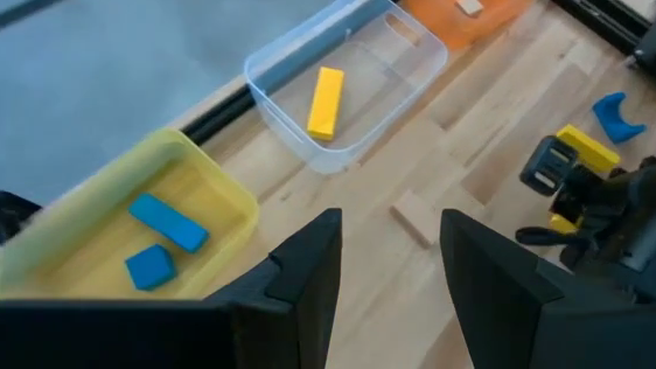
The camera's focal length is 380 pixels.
### Does the yellow bin at (209, 182) sit on the left-hand side of the gripper in this picture?
Options: No | Yes
Yes

### how far in front of the tool tip is the yellow bin at (209, 182), along the approach
Options: 2.9 inches | 20.1 inches | 5.6 inches | 10.6 inches
10.6 inches

